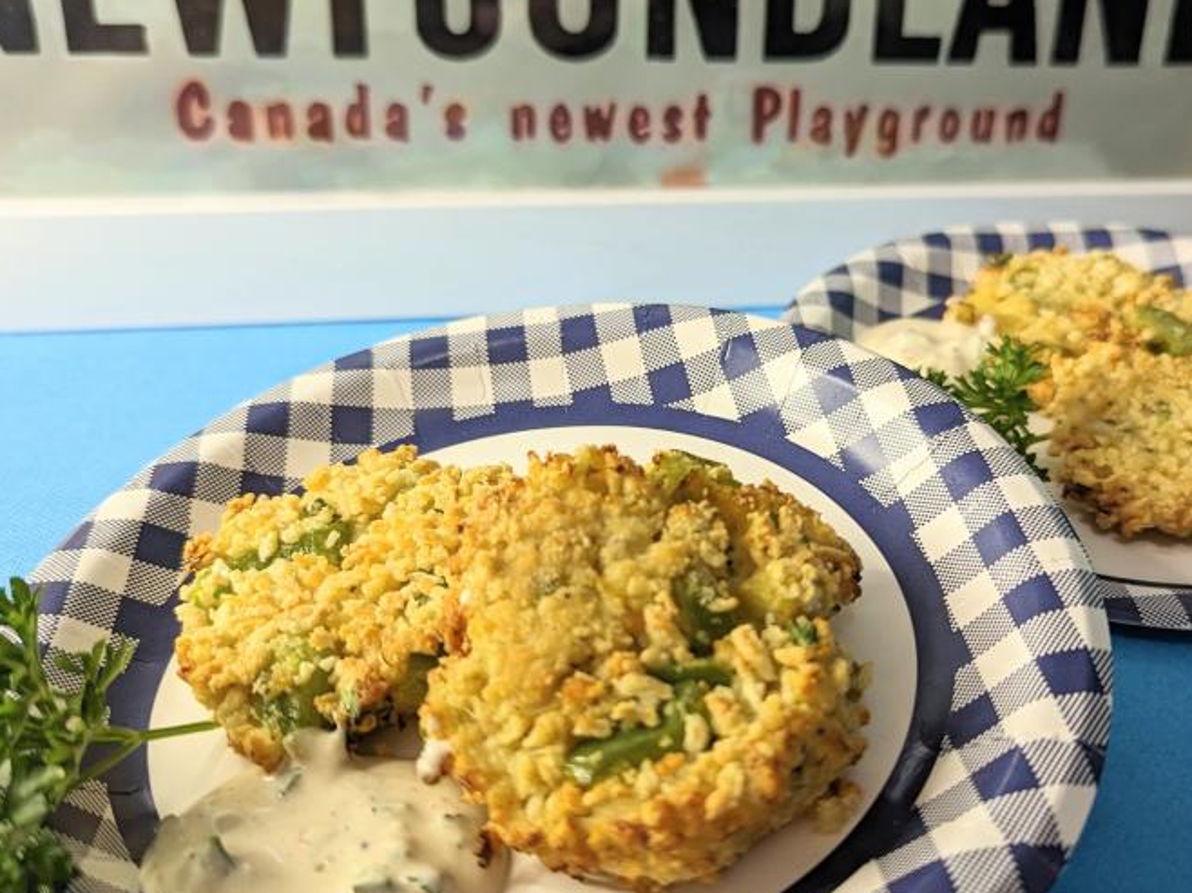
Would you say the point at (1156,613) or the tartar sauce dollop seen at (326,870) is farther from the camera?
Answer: The point at (1156,613) lies farther out.
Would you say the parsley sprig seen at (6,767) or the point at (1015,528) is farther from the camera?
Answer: The point at (1015,528) lies farther out.
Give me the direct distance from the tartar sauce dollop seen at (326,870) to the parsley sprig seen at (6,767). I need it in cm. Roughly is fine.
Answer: It's about 5 cm.
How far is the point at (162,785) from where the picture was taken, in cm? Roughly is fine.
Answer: The depth is 31 cm.
